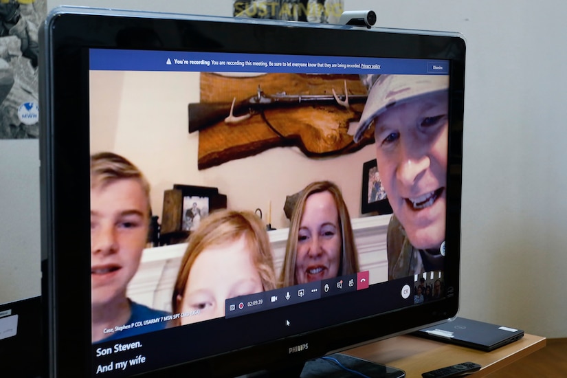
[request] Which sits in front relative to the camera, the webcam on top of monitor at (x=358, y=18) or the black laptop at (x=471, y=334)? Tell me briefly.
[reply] The webcam on top of monitor is nearer.
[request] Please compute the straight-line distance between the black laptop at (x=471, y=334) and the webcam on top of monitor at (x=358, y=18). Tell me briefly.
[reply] I get 3.0 feet.
